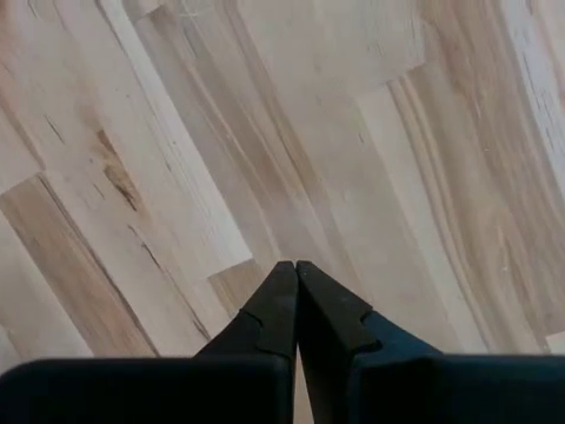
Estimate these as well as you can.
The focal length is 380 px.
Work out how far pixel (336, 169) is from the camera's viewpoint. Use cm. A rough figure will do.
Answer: 21
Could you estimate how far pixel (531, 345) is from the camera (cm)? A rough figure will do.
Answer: 23
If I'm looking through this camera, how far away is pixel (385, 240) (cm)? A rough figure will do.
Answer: 22
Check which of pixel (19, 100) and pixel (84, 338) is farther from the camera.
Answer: pixel (84, 338)
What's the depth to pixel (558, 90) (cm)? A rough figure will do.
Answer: 19
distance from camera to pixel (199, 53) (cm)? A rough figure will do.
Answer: 20
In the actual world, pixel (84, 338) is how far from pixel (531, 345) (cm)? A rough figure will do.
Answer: 28
